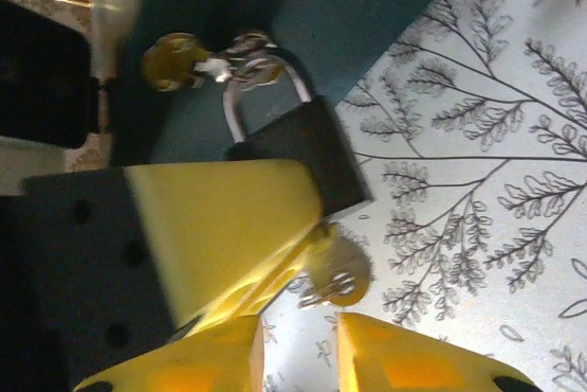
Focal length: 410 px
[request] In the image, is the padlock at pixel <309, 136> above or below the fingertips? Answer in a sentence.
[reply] The padlock at pixel <309, 136> appears above the fingertips in the image.
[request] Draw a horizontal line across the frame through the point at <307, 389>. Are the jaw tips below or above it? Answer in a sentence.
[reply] In the frame, the jaw tips are above the point at <307, 389>.
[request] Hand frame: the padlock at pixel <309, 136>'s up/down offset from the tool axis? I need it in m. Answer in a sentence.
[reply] That's 0.039 metres up, gripper frame.
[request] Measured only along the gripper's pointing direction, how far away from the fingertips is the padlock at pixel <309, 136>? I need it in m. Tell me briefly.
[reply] 0.024 metres or so.
